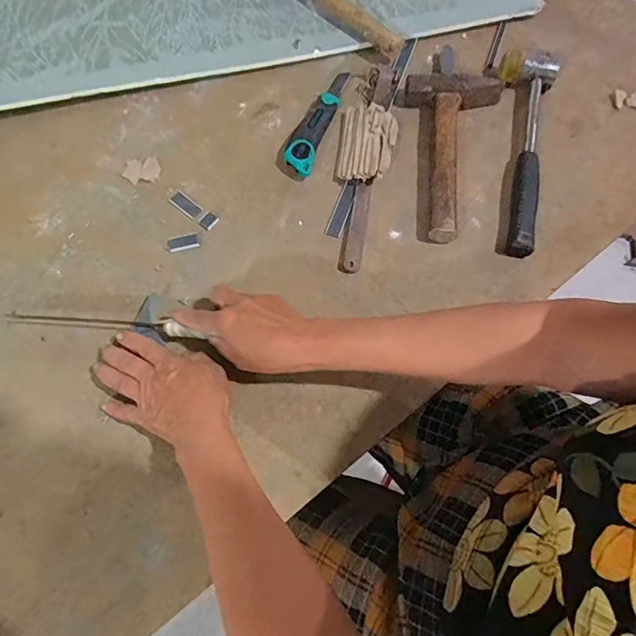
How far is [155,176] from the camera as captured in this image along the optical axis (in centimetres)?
59.1

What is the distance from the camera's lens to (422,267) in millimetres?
540

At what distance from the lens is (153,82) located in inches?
24.90

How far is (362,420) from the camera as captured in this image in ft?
1.578

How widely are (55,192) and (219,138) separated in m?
0.212

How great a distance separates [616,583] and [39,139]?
72.3 cm

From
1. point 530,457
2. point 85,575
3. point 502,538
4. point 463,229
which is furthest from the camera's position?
point 463,229

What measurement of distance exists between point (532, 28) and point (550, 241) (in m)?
0.356

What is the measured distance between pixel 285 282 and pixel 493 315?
23.6cm

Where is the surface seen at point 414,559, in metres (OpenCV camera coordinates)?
(0.078, 0.196, 0.387)

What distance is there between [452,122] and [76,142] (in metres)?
0.478

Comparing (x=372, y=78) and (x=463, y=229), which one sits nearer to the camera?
(x=463, y=229)

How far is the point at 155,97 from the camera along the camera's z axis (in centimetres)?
63.4

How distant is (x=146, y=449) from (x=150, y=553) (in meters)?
0.094

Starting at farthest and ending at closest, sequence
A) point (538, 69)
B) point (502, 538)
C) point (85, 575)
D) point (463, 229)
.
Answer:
point (538, 69), point (463, 229), point (85, 575), point (502, 538)

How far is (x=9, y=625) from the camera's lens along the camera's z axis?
1.390ft

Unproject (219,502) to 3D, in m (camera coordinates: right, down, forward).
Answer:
(-0.074, 0.137, 0.358)

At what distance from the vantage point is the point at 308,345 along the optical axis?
1.408 ft

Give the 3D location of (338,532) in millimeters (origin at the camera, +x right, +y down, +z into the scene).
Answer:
(20, 206, 460)

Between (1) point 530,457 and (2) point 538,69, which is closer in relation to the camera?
(1) point 530,457

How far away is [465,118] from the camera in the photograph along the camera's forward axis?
0.612 m

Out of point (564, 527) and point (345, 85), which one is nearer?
point (564, 527)

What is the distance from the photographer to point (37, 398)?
0.497 meters
